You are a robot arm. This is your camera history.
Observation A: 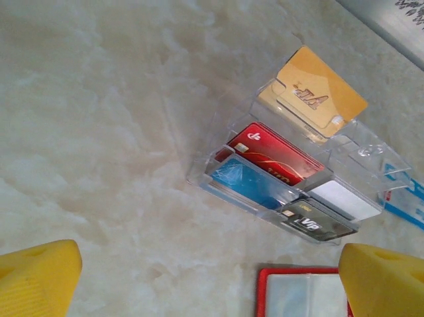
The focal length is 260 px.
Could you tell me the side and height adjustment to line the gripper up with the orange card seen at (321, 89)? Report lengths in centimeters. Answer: Relative to where the gripper currently aims, the orange card seen at (321, 89) lies 9.3 centimetres right and 3.1 centimetres up.
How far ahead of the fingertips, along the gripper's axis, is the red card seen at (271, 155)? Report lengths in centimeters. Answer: Ignoring sideways offset, the red card seen at (271, 155) is ahead of the fingertips along the tool axis by 14.5 centimetres.
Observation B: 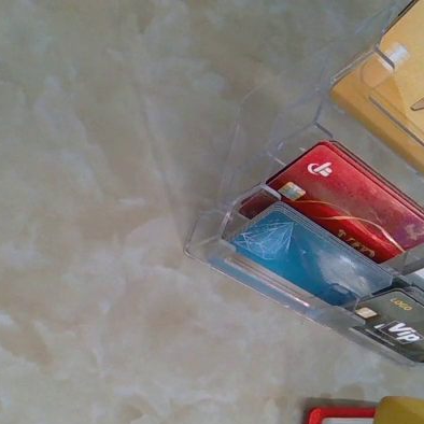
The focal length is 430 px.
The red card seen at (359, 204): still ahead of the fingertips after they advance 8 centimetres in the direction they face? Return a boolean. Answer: true
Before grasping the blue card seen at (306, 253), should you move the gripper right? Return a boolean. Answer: true
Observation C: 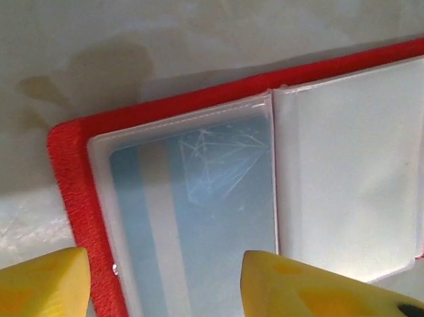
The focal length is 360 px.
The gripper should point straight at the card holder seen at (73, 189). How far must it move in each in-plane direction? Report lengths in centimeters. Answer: The end effector points straight at the card holder seen at (73, 189) after shifting 2.9 centimetres left and 0.7 centimetres up.
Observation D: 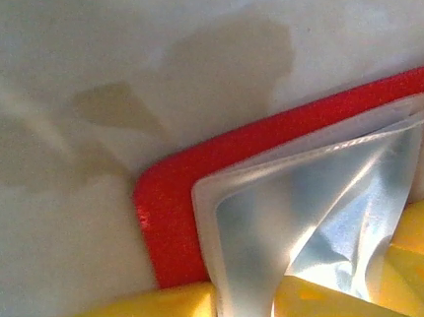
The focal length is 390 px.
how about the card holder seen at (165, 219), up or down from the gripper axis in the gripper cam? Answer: The gripper, to aim squarely at the card holder seen at (165, 219), must move in the image up.
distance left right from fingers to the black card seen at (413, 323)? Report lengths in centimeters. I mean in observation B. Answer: The left/right gap between the gripper fingers and the black card seen at (413, 323) measures 14.8 centimetres right.
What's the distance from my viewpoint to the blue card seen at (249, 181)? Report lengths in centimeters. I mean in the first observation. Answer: The distance between the camera and the blue card seen at (249, 181) comes out to 24.5 centimetres.
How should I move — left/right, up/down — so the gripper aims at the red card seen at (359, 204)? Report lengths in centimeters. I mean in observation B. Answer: Lining up the fingers on the red card seen at (359, 204) means moving them 9.4 centimetres right and 0.9 centimetres up.
